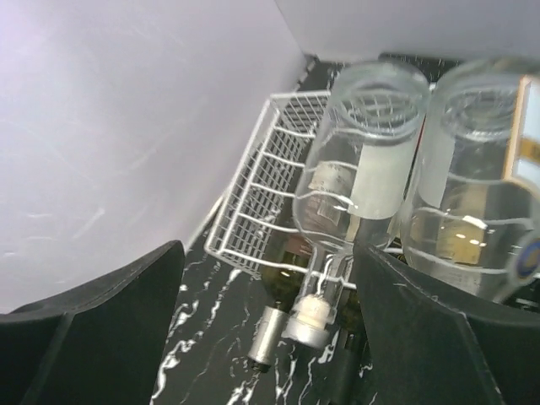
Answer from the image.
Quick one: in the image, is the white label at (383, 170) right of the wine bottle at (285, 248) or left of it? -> Right
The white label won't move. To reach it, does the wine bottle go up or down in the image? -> Up
